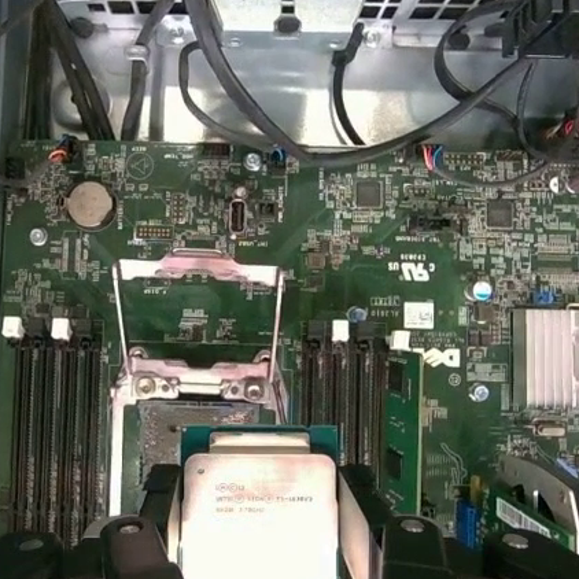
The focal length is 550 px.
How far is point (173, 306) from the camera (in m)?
0.24
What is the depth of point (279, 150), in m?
0.22
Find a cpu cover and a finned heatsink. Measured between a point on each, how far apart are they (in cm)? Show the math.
Cpu cover: at (198, 270), depth ≈ 24.0 cm
Finned heatsink: at (572, 358), depth ≈ 22.4 cm
Offset in the image plane ≈ 16.0 cm
Depth offset = 24.0 - 22.4 = 1.6 cm
Distance = √(offset in the image plane² + depth offset²) = √(16.0² + 1.6²) = 16.1 cm
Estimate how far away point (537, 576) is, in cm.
9.6
